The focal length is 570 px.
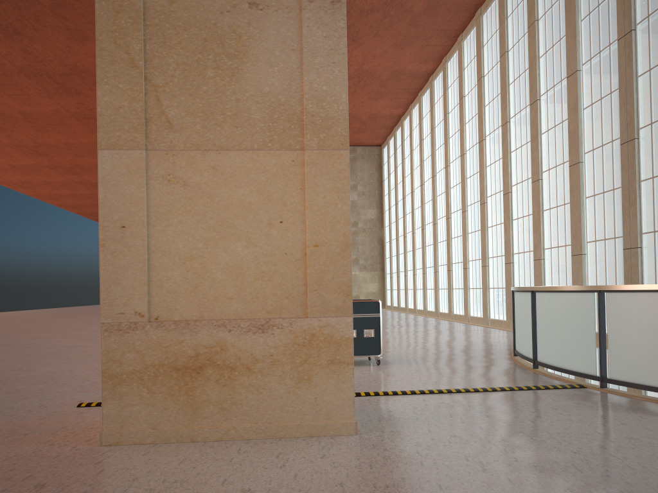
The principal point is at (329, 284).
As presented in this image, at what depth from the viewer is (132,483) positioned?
5359 mm

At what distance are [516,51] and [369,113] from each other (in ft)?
78.1

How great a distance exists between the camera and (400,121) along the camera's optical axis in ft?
172

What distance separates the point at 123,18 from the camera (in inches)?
269

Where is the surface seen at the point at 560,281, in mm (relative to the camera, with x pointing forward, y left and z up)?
(23514, -9579, 93)

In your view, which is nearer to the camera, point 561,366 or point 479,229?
point 561,366

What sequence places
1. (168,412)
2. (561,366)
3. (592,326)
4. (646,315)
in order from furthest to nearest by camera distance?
(561,366) > (592,326) > (646,315) > (168,412)

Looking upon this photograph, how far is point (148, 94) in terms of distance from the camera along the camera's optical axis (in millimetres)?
6867

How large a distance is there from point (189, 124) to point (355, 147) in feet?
184

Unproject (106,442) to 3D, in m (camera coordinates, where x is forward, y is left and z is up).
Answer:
(6.71, 2.62, -1.88)

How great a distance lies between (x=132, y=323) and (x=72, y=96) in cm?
4418

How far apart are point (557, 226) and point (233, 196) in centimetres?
1983

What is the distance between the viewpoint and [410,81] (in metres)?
42.6

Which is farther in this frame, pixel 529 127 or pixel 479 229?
pixel 479 229

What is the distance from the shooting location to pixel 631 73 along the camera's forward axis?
18.3 metres

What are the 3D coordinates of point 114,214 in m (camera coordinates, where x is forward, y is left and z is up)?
(6.78, 2.56, 0.82)

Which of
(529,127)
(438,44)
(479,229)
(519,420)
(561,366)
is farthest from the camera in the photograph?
(438,44)

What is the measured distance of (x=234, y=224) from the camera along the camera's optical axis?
273 inches

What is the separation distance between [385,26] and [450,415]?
30890 millimetres

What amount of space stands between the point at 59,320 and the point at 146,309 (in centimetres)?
3862

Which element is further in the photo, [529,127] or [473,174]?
[473,174]

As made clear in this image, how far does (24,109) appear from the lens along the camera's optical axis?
47.2 meters

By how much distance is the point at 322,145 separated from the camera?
702 cm
